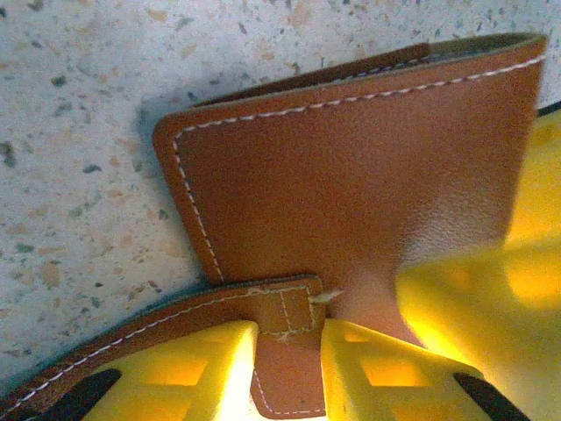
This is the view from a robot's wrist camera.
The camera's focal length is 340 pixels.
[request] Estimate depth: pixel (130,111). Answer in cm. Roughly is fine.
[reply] About 6 cm.
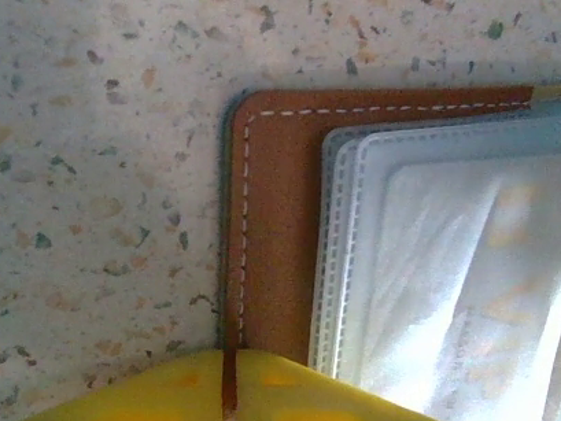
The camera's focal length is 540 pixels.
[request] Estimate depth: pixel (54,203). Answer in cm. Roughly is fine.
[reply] About 7 cm.
